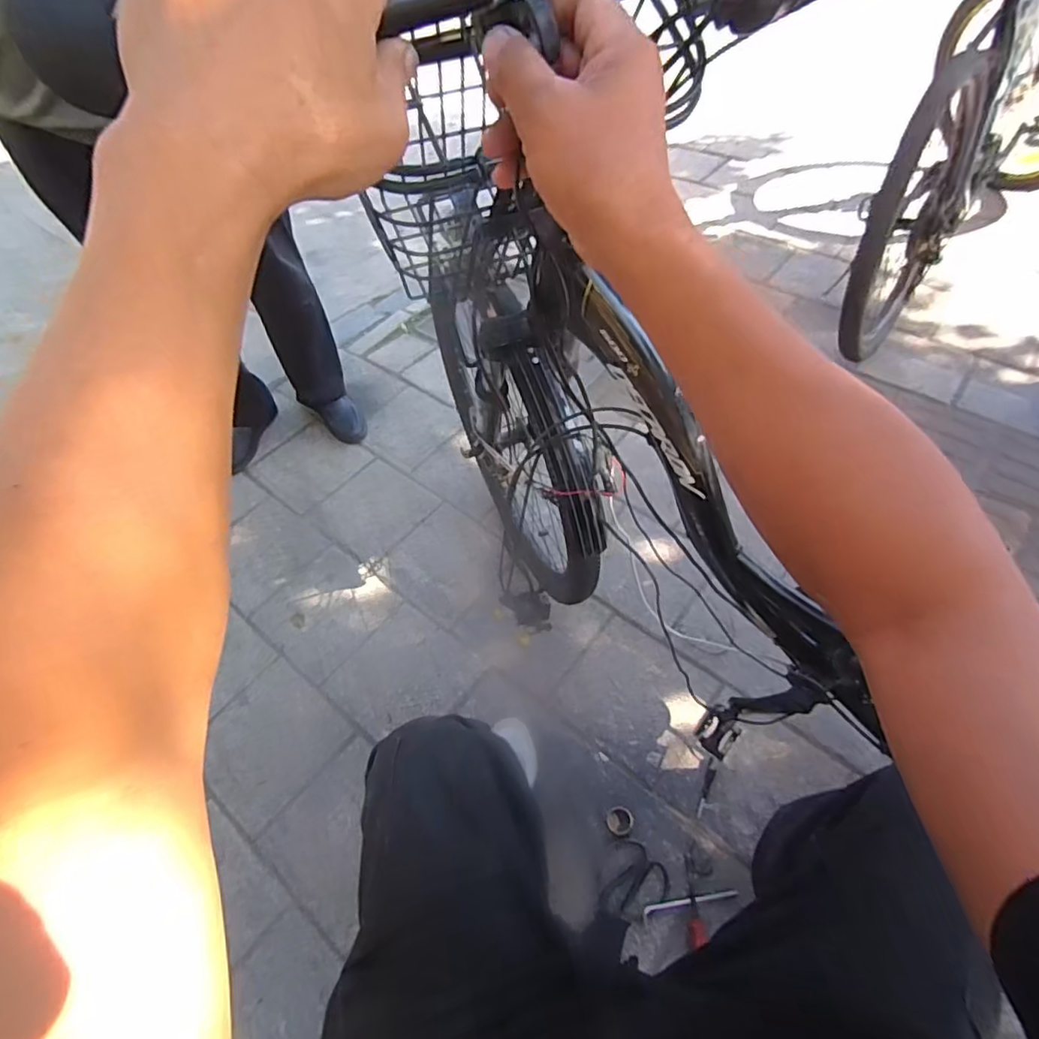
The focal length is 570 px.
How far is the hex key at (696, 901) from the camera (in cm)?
90.9
